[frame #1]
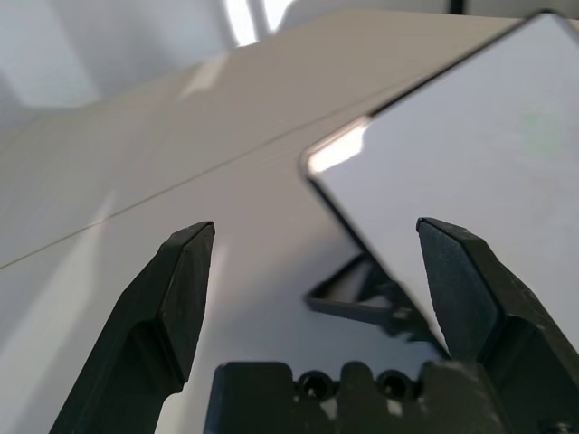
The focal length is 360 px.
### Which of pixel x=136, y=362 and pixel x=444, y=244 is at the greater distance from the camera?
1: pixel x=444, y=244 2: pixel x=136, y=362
1

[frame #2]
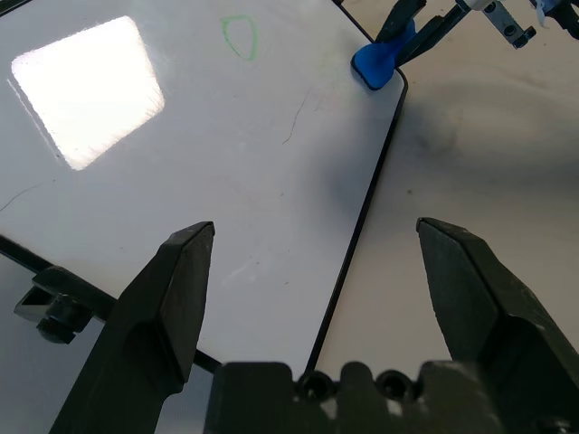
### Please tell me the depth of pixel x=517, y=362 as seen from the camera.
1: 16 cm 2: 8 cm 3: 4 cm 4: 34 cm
2

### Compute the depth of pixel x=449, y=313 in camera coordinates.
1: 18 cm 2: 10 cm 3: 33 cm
2

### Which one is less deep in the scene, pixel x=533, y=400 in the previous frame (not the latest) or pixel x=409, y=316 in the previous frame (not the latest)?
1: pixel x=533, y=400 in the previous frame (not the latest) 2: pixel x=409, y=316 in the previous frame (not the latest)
1

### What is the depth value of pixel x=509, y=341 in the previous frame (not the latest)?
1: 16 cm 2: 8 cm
2

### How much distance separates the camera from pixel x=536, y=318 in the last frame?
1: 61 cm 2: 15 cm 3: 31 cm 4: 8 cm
4

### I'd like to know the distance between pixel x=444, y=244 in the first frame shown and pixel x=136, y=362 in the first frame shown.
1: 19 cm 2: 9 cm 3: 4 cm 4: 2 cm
2

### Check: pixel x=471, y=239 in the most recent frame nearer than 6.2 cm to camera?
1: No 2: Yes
1

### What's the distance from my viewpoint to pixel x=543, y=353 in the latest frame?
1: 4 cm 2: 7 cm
2

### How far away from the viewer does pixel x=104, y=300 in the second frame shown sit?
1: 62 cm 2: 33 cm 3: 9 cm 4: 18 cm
3

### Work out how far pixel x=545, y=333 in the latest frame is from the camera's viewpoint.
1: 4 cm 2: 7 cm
2

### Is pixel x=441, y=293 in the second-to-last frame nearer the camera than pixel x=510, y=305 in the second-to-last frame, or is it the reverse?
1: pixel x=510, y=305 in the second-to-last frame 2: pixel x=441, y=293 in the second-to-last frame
1

